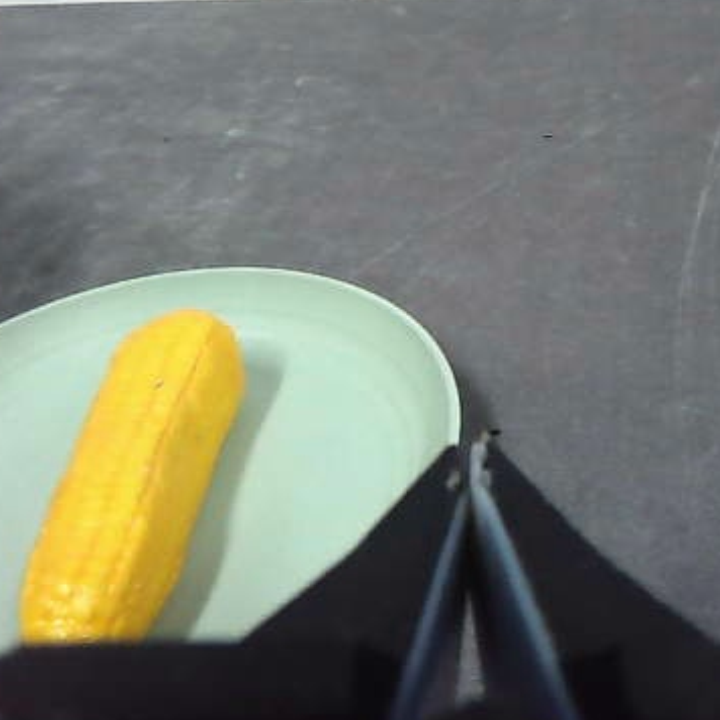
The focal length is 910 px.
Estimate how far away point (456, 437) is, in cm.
27.5
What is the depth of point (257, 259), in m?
0.424
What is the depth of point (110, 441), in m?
0.264
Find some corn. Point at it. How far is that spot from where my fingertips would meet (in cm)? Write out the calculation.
Where the fingertips would meet: at (470, 466), depth: about 13.4 cm
Corn: at (112, 547), depth: about 23.6 cm
Forward = object depth - fingertip depth = 23.6 - 13.4 = 10.2 cm
Right of the fingertips: about -9.2 cm
Down from the fingertips: about 4.0 cm
Distance = sqrt(forward^2 + right^2 + down^2) = sqrt(10.2^2 + (-9.2)^2 + 4.0^2) = 14.3 cm
